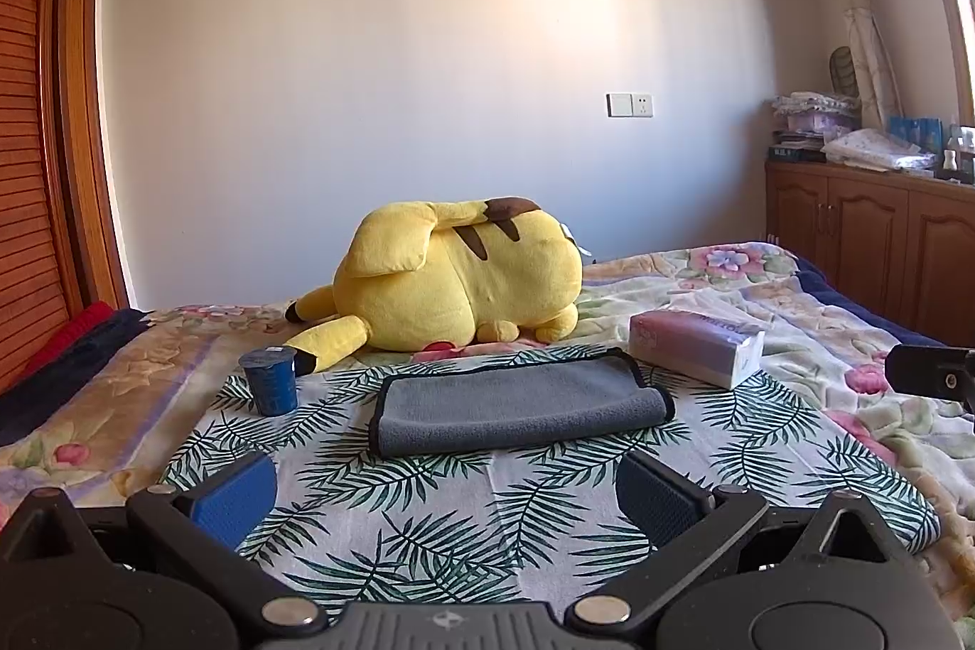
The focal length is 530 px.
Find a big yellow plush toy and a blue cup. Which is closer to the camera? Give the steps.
Big yellow plush toy: at (452, 279), depth ≈ 77.1 cm
Blue cup: at (269, 381), depth ≈ 55.9 cm
Depths: 55.9 < 77.1
Closer to the camera: blue cup
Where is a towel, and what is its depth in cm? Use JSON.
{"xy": [519, 404], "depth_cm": 53.8}
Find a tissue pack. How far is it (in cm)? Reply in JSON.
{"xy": [696, 348], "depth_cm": 56.0}
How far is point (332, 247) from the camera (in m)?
1.777
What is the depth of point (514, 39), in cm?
156.7
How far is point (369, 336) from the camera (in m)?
0.755
